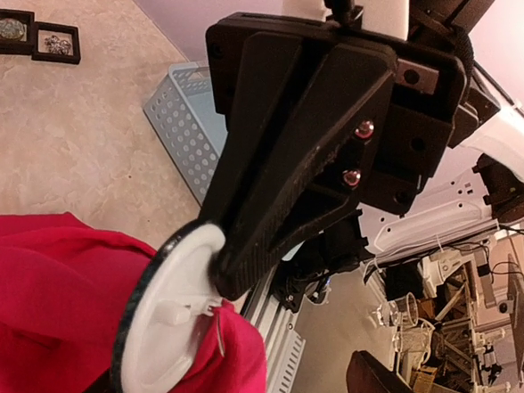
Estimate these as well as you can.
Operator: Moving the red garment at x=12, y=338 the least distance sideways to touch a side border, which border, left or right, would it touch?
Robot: left
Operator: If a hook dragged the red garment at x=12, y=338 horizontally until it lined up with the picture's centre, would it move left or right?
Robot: right
